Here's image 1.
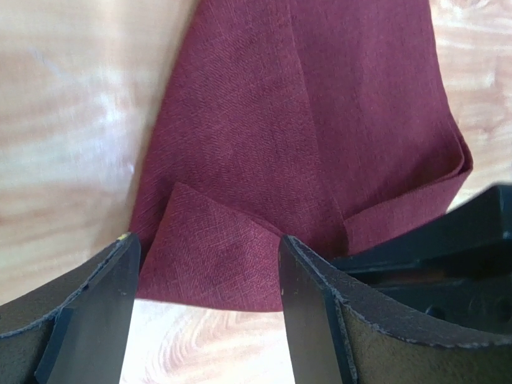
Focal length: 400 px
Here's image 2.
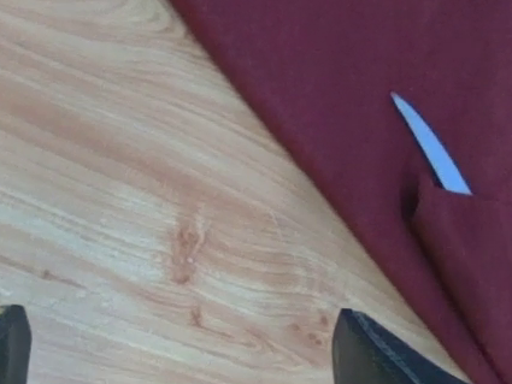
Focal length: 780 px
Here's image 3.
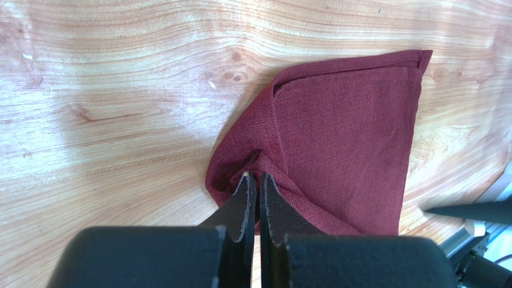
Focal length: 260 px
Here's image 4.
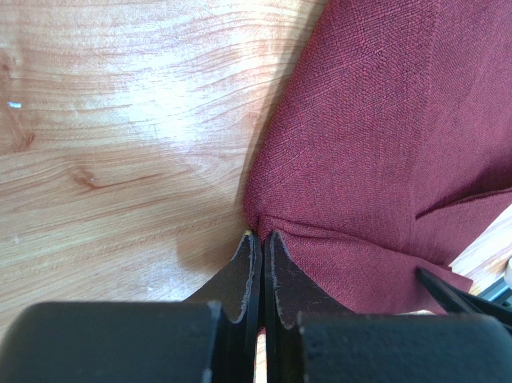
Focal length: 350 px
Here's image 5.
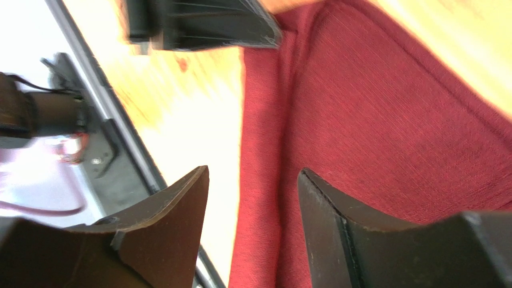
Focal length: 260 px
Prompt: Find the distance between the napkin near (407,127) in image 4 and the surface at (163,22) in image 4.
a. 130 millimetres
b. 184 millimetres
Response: a. 130 millimetres

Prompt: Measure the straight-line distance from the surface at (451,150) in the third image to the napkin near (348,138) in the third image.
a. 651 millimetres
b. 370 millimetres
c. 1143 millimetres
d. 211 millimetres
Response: d. 211 millimetres

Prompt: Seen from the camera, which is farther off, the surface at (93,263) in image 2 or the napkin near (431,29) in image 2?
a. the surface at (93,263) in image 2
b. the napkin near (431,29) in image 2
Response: b. the napkin near (431,29) in image 2

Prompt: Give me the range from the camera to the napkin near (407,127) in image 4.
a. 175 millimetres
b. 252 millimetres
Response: a. 175 millimetres

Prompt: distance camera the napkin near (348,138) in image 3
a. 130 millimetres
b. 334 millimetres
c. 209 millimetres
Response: c. 209 millimetres

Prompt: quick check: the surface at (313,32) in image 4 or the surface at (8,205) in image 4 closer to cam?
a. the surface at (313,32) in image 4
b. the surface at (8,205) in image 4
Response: b. the surface at (8,205) in image 4

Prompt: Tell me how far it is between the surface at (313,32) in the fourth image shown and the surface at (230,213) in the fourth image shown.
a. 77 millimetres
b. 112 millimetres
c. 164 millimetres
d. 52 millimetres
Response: a. 77 millimetres

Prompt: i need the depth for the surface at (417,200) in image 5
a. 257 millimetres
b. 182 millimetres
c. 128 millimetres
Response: b. 182 millimetres

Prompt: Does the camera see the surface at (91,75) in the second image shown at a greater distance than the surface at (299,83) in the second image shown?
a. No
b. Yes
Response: a. No

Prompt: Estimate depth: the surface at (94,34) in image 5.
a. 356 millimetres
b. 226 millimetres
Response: a. 356 millimetres

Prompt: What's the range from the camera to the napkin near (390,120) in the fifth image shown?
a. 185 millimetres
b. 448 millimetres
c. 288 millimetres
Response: a. 185 millimetres

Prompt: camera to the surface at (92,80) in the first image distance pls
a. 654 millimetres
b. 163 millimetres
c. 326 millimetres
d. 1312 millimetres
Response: b. 163 millimetres

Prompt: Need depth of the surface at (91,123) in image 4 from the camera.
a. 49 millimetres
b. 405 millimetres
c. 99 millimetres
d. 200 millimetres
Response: c. 99 millimetres

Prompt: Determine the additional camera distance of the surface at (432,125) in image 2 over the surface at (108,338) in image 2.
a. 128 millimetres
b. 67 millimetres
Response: a. 128 millimetres

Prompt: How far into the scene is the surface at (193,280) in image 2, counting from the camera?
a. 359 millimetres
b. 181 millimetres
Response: a. 359 millimetres

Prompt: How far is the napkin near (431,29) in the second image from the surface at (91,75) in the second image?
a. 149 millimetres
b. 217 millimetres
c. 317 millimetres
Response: b. 217 millimetres

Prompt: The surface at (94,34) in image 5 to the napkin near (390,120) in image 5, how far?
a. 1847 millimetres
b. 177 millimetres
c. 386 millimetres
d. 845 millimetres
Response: c. 386 millimetres

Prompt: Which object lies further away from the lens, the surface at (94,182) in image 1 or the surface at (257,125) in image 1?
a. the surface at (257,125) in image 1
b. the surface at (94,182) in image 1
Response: a. the surface at (257,125) in image 1

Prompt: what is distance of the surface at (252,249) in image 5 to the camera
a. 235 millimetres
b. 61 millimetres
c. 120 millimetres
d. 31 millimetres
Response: a. 235 millimetres

